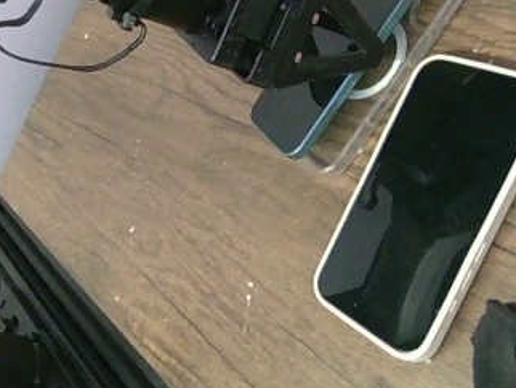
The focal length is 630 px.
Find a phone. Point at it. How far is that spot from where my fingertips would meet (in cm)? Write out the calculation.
Where the fingertips would meet: at (181, 339), depth ≈ 9.5 cm
Phone: at (468, 125), depth ≈ 31.3 cm
Ahead = object depth − fingertip depth = 31.3 − 9.5 = 21.8 cm
Right of the fingertips ≈ 14.8 cm
Down from the fingertips ≈ -2.8 cm
Straight-line distance = √(ahead² + right² + down²) = √(21.8² + 14.8² + (-2.8)²) = 26.5 cm
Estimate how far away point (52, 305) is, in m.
0.573
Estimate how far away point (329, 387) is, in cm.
33.5
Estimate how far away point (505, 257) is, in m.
0.290
